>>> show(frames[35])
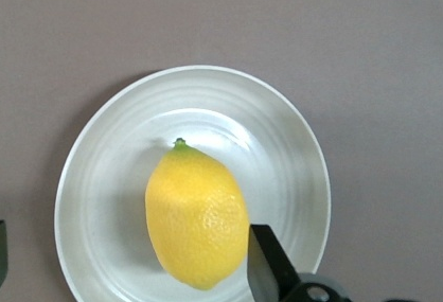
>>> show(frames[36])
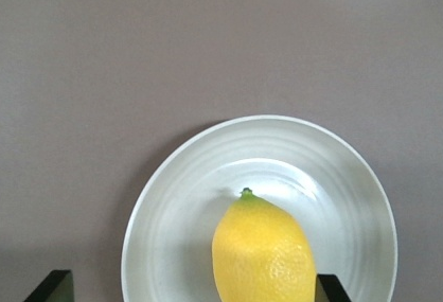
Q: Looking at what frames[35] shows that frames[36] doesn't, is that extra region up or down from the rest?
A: down
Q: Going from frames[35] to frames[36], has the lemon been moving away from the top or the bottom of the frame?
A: the top
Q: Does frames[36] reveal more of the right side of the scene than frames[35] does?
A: no
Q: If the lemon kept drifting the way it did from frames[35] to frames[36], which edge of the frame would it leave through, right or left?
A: right
